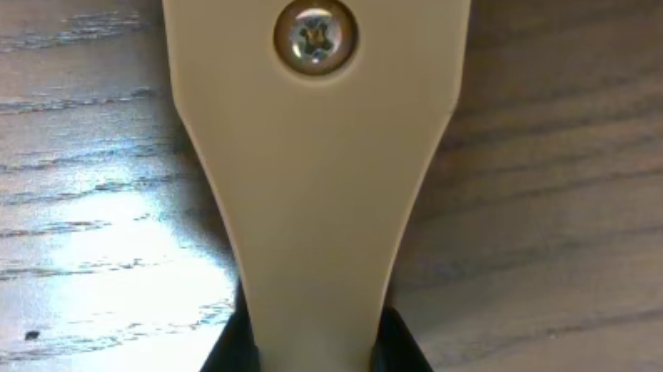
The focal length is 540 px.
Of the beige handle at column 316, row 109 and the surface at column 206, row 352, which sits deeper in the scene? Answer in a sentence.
In this photo, of the beige handle at column 316, row 109 and the surface at column 206, row 352, the more distant one is the surface at column 206, row 352.

